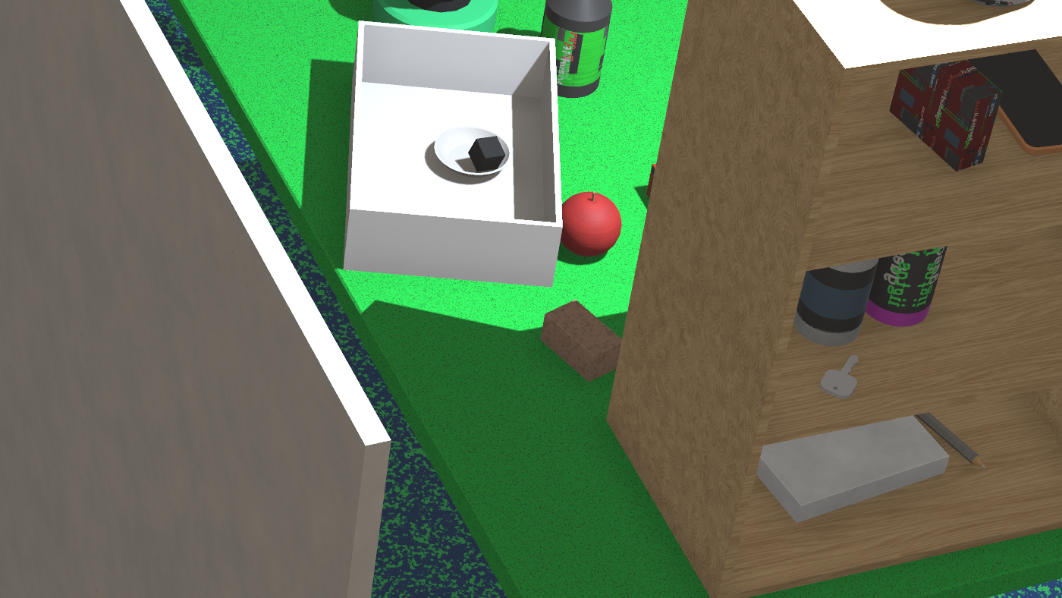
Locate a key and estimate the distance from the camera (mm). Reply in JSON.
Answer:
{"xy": [840, 380], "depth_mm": 2439}

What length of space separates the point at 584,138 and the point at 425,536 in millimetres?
1010

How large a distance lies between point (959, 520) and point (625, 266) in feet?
1.414

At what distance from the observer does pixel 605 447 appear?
2636 mm

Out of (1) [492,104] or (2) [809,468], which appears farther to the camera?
(1) [492,104]

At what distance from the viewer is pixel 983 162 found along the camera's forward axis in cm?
238.3

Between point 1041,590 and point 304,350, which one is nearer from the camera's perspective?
point 304,350

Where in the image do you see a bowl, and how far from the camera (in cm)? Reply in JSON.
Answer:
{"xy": [460, 146], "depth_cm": 292.9}

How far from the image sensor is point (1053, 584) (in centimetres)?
392.4

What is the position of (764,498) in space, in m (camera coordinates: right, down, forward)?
(0.207, 0.177, 2.599)

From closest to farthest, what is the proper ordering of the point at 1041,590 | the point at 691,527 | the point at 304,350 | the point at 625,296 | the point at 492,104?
1. the point at 304,350
2. the point at 691,527
3. the point at 625,296
4. the point at 492,104
5. the point at 1041,590

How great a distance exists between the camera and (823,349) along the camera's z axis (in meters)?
2.472

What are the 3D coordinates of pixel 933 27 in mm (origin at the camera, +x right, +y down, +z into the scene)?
(301, -203, 2186)

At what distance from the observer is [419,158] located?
291.2cm

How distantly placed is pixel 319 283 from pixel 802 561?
1758 millimetres

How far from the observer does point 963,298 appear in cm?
254.6

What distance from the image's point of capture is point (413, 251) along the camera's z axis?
9.060ft

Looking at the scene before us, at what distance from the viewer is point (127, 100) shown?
2.503 m

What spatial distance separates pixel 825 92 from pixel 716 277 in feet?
0.899
